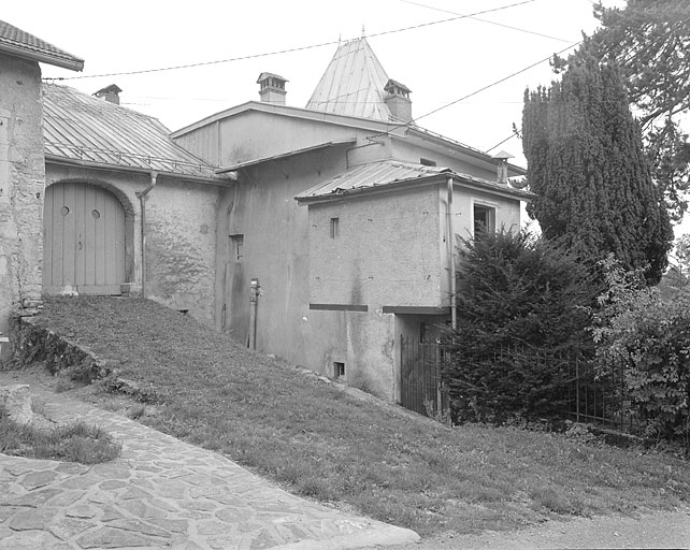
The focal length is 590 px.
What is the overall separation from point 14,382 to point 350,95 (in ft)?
52.8

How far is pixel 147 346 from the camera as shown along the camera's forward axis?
1082 centimetres

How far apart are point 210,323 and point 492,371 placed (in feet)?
31.4

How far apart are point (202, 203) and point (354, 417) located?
10856mm

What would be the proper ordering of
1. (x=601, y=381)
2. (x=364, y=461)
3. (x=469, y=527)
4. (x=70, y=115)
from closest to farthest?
(x=469, y=527) < (x=364, y=461) < (x=601, y=381) < (x=70, y=115)

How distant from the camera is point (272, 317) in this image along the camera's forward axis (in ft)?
54.3

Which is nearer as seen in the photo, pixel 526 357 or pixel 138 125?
pixel 526 357

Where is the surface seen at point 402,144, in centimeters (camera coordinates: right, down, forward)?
(143, -326, 1470)

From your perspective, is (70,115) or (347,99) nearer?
(70,115)

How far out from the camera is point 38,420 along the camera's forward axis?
652 cm

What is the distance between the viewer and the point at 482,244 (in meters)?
11.5

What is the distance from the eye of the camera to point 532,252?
11078 mm

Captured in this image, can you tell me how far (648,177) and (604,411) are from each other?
681 centimetres

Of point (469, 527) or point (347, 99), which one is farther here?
point (347, 99)

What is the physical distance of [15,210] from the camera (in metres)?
11.4

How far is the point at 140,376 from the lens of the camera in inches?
355

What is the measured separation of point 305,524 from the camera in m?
4.71

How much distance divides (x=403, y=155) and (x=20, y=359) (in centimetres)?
954

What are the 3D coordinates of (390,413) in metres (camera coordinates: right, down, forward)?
(0.73, 2.21, 9.42)

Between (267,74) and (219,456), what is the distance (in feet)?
49.4

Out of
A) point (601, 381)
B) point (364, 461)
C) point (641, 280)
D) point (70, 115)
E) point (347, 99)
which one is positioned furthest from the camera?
point (347, 99)

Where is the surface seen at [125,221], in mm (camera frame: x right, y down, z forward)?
(-5881, -1424, 15773)

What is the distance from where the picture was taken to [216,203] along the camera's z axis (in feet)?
58.4
